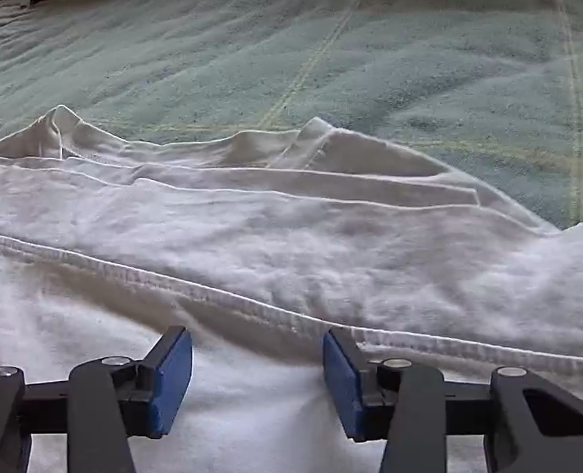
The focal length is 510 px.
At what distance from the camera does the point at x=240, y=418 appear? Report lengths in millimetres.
153 millimetres
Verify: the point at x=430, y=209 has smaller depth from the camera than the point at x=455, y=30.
Yes
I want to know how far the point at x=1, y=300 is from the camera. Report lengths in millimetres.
214 millimetres
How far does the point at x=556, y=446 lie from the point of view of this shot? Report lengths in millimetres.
64 millimetres
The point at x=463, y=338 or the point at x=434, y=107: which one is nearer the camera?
The point at x=463, y=338
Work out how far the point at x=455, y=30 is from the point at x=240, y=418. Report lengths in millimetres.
270 millimetres
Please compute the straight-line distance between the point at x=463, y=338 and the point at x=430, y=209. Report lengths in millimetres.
57 millimetres
